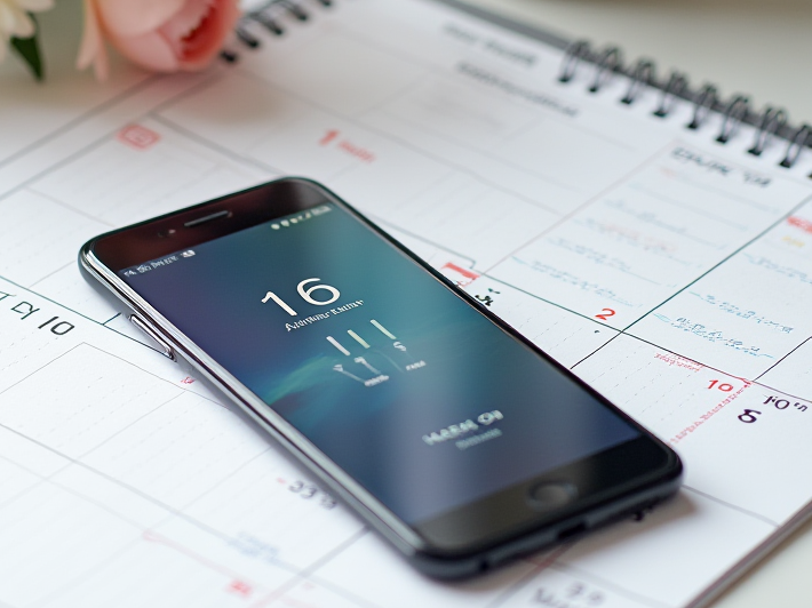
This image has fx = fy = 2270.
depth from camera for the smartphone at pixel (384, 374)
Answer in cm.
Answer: 50.8
